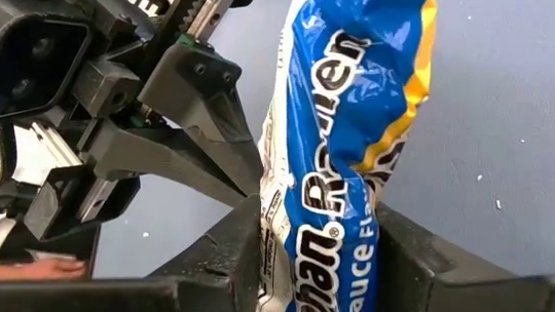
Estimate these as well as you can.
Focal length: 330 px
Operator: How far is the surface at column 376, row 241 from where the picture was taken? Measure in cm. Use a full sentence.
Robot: Seen from the camera, the surface at column 376, row 241 lies at a depth of 7.3 centimetres.
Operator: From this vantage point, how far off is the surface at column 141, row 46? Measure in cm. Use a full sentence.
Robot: The camera sees the surface at column 141, row 46 at a depth of 14.1 centimetres.
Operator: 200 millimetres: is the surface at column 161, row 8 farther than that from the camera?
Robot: no
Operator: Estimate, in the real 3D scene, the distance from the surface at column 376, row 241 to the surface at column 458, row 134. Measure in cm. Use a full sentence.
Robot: The surface at column 458, row 134 lies at a distance from the surface at column 376, row 241 of about 7.6 centimetres.
